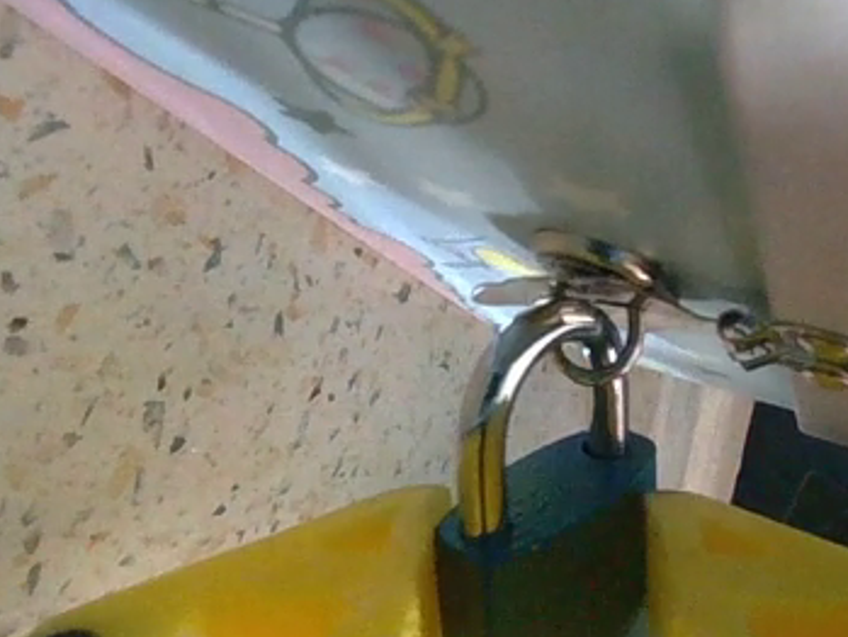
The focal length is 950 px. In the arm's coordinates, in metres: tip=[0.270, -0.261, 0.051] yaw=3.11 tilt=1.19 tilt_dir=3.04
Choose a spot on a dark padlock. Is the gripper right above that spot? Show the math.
Dark padlock: at (545, 582)
Spot straight below the gripper: (544, 538)
Offset right in the image: about -0.006 m
Offset up in the image: about 0.003 m
Image right, in the arm's axes = (cos(yaw), sin(yaw)) = (cos(3.11), sin(3.11)) = (-1.000, 0.032)
Image up, in the arm's axes = (-sin(yaw), cos(yaw)) = (-0.032, -1.000)
Move = offset right * image right + offset up * image up = -0.006 * (-1.000, 0.032) + 0.003 * (-0.032, -1.000) = (0.006, -0.003) m
New position = tip + move = (0.270, -0.261) + (0.006, -0.003) = (0.276, -0.264) m
Length of the move = sqrt(0.006^2 + (-0.003)^2) = 0.007 m
Lined up (within 0.02 m)? 0.007 < 0.02, so yes
